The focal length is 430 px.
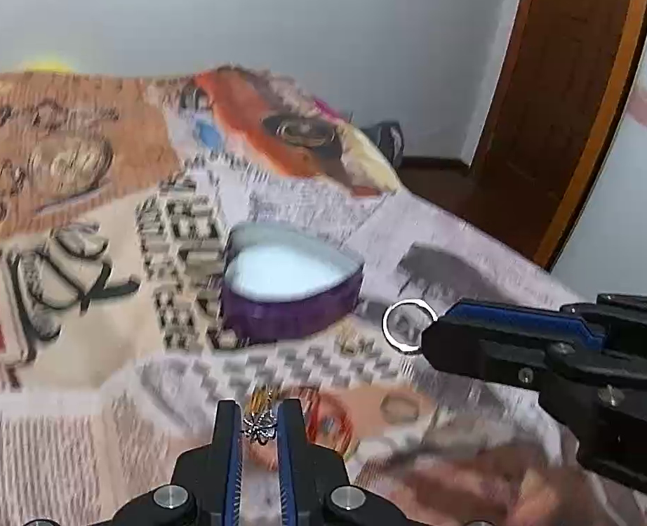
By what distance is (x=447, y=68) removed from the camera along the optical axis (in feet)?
6.30

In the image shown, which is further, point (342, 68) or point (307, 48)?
point (342, 68)

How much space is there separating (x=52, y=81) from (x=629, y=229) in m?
1.44

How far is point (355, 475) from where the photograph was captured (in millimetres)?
182

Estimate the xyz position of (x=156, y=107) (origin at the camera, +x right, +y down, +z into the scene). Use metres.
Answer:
(-0.272, -0.271, 0.660)

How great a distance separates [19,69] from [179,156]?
1.05 metres

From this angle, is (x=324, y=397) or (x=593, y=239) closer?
(x=324, y=397)

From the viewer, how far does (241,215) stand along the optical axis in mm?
386

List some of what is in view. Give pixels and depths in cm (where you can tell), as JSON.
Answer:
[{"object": "small silver earring", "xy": [259, 429]}, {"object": "wooden door", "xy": [577, 41], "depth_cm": 152.4}]

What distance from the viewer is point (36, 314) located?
25.5 centimetres

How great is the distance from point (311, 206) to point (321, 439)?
26.7 centimetres

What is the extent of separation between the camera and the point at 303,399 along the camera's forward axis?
222 mm

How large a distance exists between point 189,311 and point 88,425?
0.324ft

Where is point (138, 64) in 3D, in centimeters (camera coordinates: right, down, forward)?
(-60.8, -70.2, 128.2)

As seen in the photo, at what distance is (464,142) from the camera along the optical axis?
230.2 centimetres

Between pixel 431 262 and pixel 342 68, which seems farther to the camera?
pixel 342 68

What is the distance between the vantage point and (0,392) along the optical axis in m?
0.19

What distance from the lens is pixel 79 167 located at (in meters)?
0.53
